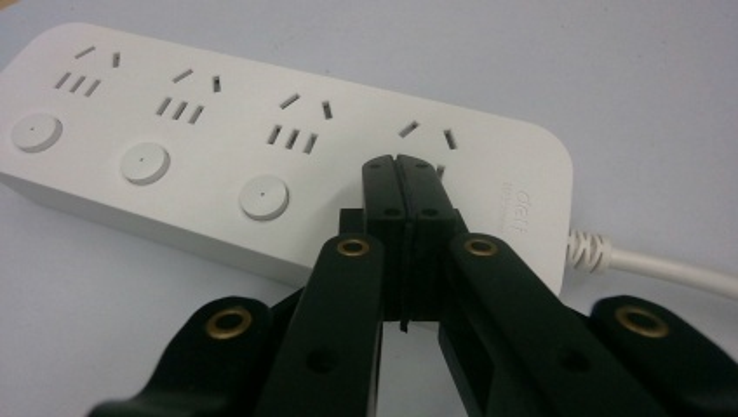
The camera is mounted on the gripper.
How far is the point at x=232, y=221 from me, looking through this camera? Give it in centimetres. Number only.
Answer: 11.3
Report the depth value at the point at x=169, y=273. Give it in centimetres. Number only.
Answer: 13.8
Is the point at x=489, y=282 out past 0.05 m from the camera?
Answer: yes
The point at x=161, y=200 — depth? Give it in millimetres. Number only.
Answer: 117
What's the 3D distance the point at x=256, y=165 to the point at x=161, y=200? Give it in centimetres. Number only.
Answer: 3.1
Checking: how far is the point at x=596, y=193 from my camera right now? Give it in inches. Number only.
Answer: 5.8
